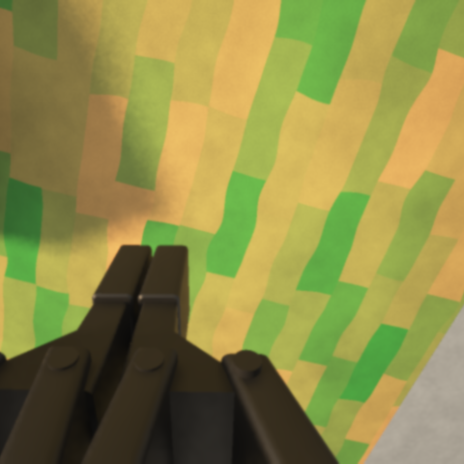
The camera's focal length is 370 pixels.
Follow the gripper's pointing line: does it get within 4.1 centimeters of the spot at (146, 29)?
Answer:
no
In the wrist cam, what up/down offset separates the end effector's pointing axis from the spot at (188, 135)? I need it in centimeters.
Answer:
1.4 up
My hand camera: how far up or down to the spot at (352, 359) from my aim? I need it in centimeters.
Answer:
17.2 down
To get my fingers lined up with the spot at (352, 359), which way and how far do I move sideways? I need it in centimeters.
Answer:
13.2 to the right
